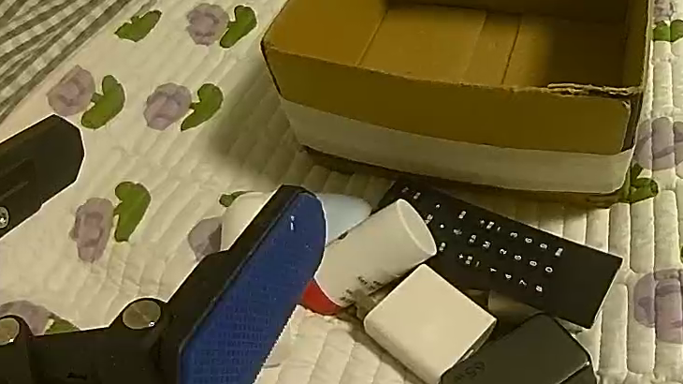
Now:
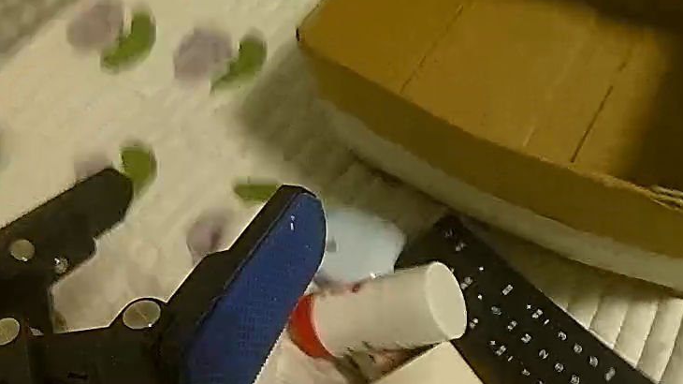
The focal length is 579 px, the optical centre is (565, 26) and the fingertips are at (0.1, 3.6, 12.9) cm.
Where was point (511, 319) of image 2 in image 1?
[471, 234]
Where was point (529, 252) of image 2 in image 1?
[471, 190]
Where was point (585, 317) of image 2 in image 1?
[529, 222]
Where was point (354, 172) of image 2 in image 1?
[316, 171]
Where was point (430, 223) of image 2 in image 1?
[387, 188]
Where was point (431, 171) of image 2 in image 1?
[382, 139]
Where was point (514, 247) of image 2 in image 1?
[458, 189]
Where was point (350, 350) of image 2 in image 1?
[349, 292]
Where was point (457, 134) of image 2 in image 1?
[403, 84]
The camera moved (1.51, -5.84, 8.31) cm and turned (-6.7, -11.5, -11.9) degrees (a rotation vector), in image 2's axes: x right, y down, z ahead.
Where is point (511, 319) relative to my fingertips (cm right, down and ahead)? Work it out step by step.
Match in image 1: (471, 234)
Lens distortion: too large to triangulate
Depth by eye ~ 23.0 cm
Right of the camera ~ -2.4 cm
Down from the camera ~ 12.9 cm
From the fingertips = (right, down, depth) - fingertips = (-2.4, 12.9, 23.0) - (0.1, 3.6, 12.9) = (-2.5, 9.3, 10.1) cm
If I closed now, would that point be between the fingertips? no
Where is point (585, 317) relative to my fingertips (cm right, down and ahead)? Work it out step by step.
Match in image 1: (529, 222)
Lens distortion: too large to triangulate
Depth by eye ~ 26.9 cm
Right of the camera ~ 1.0 cm
Down from the camera ~ 14.9 cm
From the fingertips = (right, down, depth) - fingertips = (1.0, 14.9, 26.9) - (0.1, 3.6, 12.9) = (0.9, 11.3, 14.0) cm
If I closed now, would that point be between the fingertips? no
